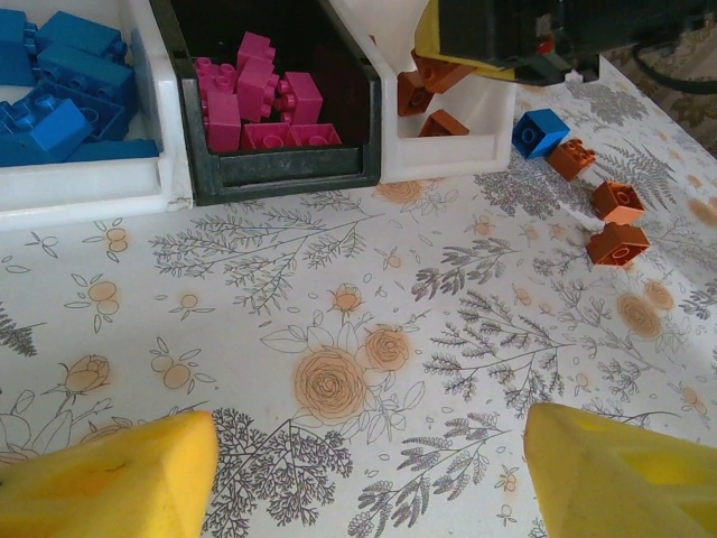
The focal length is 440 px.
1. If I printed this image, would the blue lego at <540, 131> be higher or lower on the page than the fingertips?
Higher.
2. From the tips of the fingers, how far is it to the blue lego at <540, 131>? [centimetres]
38.2 centimetres.
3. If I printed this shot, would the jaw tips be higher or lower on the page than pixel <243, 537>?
Higher.
